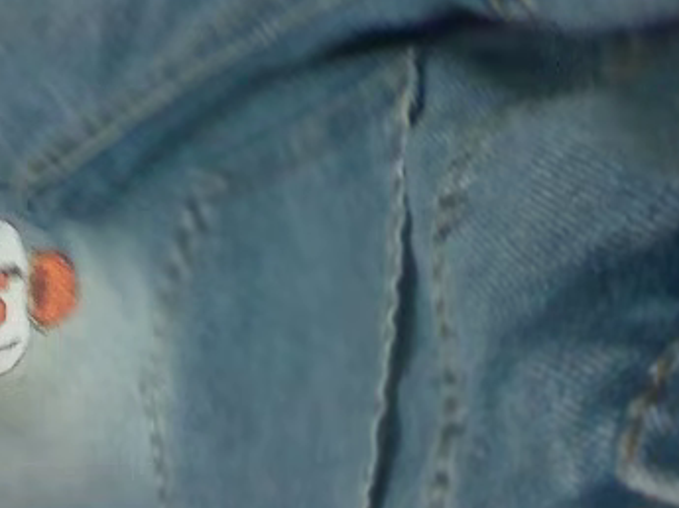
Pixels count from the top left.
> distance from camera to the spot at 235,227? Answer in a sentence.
The spot at 235,227 sits 0.326 m from the camera.
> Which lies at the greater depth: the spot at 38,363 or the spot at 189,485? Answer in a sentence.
Of the spot at 38,363 and the spot at 189,485, the more remote from the camera is the spot at 38,363.
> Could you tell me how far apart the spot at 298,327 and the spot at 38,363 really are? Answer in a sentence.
The direct distance between the spot at 298,327 and the spot at 38,363 works out to 0.137 m.
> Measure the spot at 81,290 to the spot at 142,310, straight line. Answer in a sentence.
distance from the spot at 81,290 to the spot at 142,310 is roughly 0.039 m
